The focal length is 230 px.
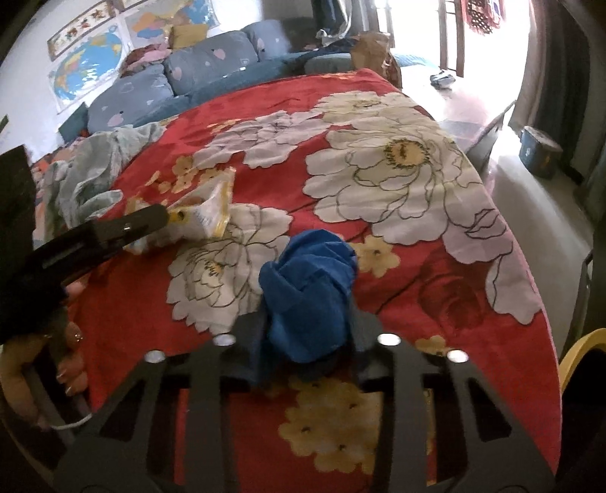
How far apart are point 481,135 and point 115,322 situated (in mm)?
852

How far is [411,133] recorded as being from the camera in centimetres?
19.6

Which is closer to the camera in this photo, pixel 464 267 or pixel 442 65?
pixel 464 267

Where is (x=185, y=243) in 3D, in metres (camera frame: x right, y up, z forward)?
(-0.095, -0.002, 0.172)

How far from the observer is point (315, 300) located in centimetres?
8.6

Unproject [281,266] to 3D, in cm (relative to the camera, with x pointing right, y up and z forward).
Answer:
(-1.0, -1.1, 10.6)

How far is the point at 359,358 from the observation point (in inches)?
2.79

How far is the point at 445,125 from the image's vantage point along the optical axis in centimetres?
51.7

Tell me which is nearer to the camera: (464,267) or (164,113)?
(464,267)

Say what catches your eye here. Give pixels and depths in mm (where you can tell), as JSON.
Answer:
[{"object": "blue crumpled wad", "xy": [311, 273], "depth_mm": 93}, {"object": "wrapper", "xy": [212, 212], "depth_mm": 161}, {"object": "brown paper bag", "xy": [373, 47], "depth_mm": 605}, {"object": "blue bucket", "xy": [539, 151]}]

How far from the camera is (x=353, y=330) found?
0.082 m

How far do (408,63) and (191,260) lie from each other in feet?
6.092

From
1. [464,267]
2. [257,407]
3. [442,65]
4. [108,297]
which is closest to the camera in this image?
[257,407]

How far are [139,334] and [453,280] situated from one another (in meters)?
0.207

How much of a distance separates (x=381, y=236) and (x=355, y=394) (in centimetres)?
9.4

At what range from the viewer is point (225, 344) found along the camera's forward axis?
74mm

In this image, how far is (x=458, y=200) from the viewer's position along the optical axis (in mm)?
138

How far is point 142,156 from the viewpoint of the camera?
13.29 inches
